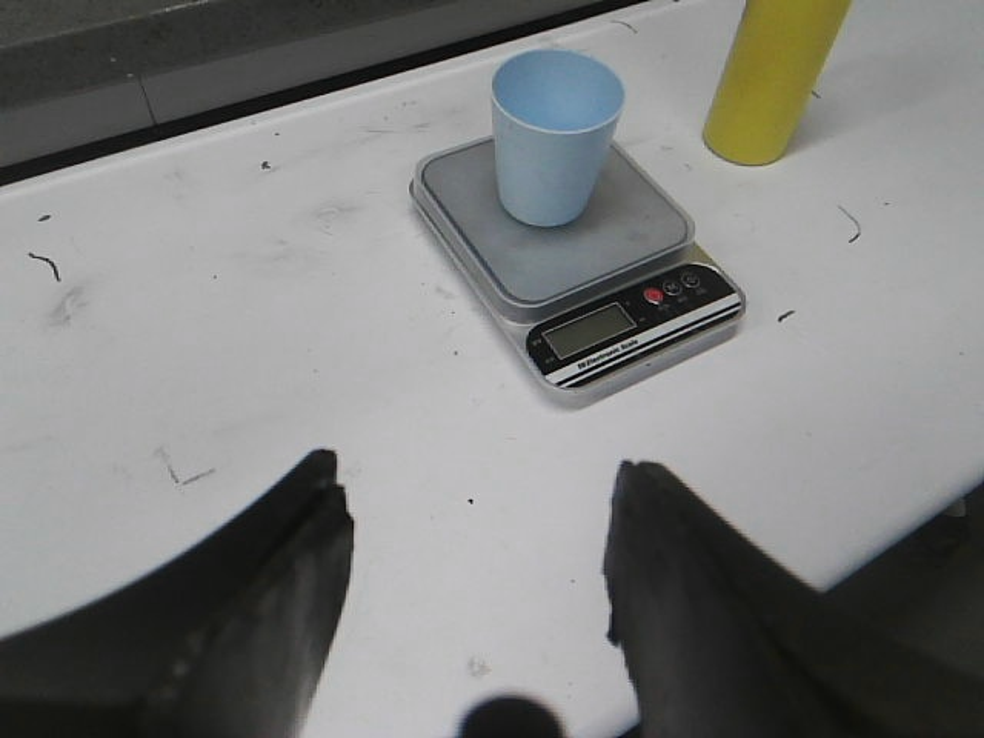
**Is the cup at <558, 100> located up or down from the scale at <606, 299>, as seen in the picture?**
Up

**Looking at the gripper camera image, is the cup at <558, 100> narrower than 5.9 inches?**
Yep

